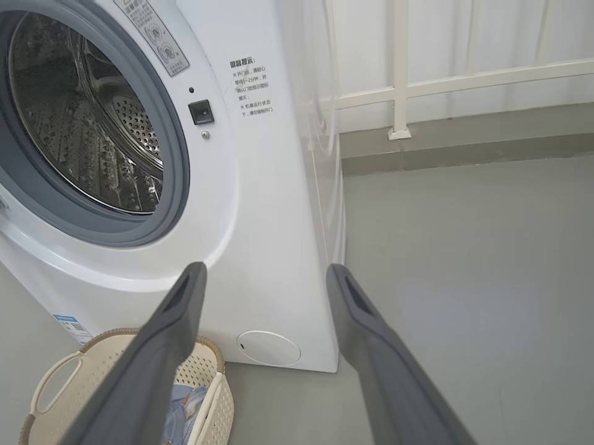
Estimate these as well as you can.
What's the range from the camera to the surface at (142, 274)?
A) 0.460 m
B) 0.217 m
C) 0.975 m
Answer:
A) 0.460 m
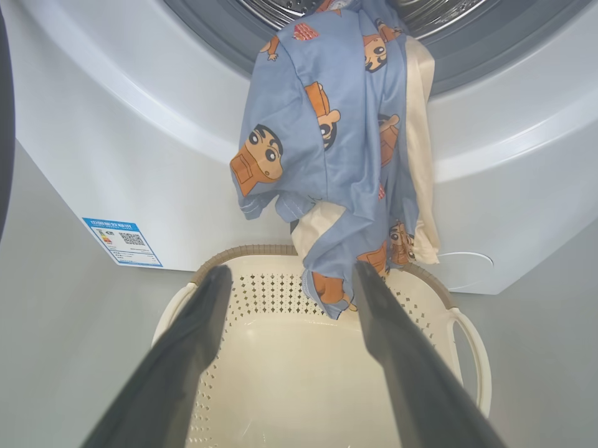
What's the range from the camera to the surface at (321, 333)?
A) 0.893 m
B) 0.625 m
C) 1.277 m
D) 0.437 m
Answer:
D) 0.437 m
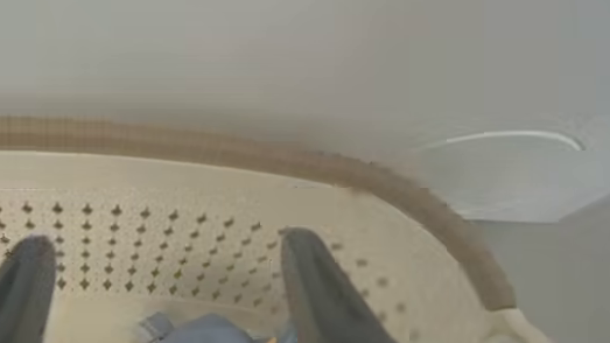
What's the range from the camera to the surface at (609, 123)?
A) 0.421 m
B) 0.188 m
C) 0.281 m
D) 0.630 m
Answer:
C) 0.281 m
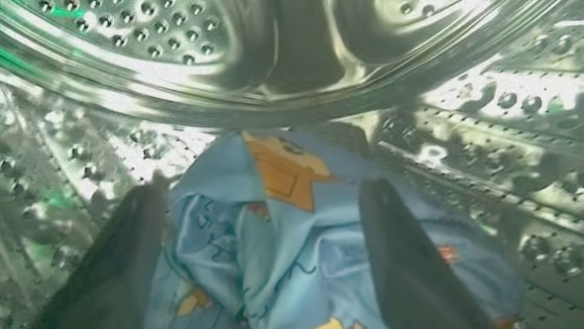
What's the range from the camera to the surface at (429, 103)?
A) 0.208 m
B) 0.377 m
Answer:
B) 0.377 m
